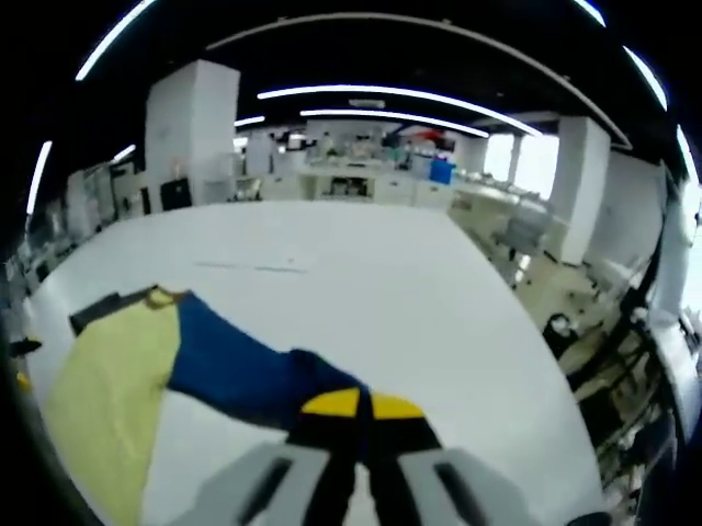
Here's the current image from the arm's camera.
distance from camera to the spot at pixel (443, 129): 5324 mm
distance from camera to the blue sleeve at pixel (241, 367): 239 mm
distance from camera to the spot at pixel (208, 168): 2170 mm
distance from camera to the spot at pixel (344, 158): 4886 mm
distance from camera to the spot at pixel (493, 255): 2435 mm
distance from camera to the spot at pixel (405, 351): 292 mm
